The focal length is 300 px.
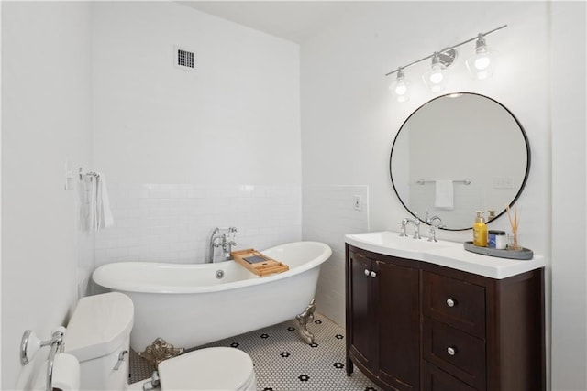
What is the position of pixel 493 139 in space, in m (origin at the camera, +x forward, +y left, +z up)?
(1.73, -1.15, 0.32)

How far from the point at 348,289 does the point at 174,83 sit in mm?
2307

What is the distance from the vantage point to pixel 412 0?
7.19 feet

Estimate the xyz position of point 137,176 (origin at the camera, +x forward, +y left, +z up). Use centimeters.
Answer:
(258, 133, 16)

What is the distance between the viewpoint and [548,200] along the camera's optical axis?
151 cm

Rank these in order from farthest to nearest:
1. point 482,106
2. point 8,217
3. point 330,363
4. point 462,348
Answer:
1. point 330,363
2. point 482,106
3. point 462,348
4. point 8,217

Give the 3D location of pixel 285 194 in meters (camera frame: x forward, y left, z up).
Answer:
(3.31, 0.09, 0.01)

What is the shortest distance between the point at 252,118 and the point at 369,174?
1.36 meters

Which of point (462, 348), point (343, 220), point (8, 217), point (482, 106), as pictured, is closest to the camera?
point (8, 217)

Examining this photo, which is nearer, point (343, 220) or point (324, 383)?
point (324, 383)

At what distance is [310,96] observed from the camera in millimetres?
3256

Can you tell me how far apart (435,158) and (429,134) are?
6.9 inches

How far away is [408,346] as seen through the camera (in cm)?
163

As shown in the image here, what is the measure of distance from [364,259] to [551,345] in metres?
0.97

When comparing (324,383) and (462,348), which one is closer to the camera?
(462,348)

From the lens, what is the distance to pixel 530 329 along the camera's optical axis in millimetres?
1459

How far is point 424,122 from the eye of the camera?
6.84 ft

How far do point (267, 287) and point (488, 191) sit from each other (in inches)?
61.8

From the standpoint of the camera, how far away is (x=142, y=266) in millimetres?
2418

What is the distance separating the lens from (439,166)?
2020 mm

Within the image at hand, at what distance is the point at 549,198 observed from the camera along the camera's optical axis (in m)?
1.50

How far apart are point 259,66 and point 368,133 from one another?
143cm

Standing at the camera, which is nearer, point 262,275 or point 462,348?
point 462,348
